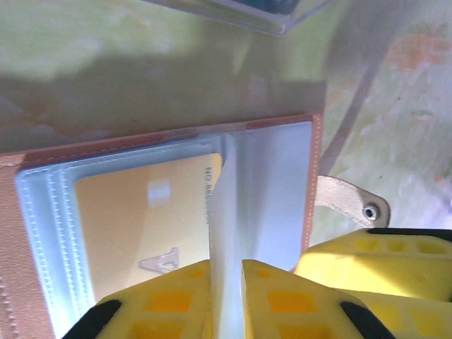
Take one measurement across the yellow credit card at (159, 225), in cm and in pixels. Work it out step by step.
Physical size ≈ 4.5 cm
Edge pixels: (84, 240), (206, 217)
Apparent size = √((206 - 84)² + (240 - 217)²) = 124 px
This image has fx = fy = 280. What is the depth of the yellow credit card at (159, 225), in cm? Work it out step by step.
Distance from the camera = focal length · physical size / apparent size = 280 · 4.5 / 124 = 10.2 cm
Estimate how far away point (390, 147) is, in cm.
25.9
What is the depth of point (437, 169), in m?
0.389
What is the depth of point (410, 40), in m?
0.231
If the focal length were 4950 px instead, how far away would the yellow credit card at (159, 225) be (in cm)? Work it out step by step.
Distance from the camera = focal length · physical size / apparent size = 4950 · 4.5 / 124 = 179.6 cm
